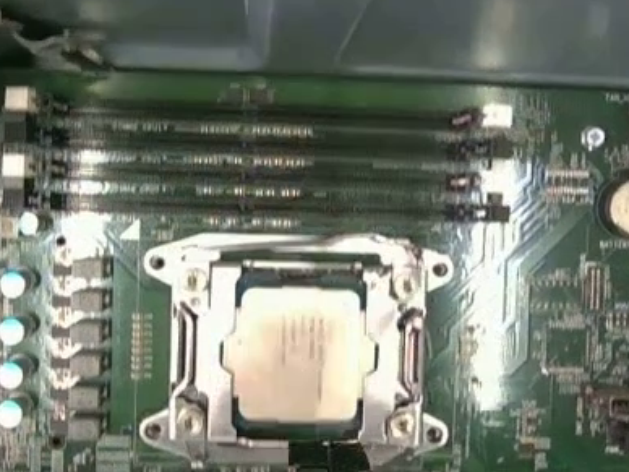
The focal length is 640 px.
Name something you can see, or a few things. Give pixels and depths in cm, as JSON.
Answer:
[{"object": "metal-framed socket", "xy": [175, 328], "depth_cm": 21.1}]

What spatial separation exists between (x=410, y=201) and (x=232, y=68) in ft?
0.247

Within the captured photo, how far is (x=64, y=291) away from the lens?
0.689 feet

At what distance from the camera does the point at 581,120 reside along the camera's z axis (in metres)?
0.226

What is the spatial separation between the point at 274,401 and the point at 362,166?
83 millimetres

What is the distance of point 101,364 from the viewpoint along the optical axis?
20.7 cm

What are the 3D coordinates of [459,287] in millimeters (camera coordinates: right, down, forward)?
(50, 18, 223)

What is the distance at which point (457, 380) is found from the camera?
22.4 cm

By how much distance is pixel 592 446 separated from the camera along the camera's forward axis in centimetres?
22.9

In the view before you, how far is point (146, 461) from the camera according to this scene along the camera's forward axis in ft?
0.706

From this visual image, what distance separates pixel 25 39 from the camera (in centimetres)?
18.5

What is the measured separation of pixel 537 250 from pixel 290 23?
4.65 inches

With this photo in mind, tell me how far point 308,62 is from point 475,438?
5.51 inches

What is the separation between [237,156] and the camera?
0.703 feet

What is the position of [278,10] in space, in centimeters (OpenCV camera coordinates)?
(-0.9, -5.6, 15.9)
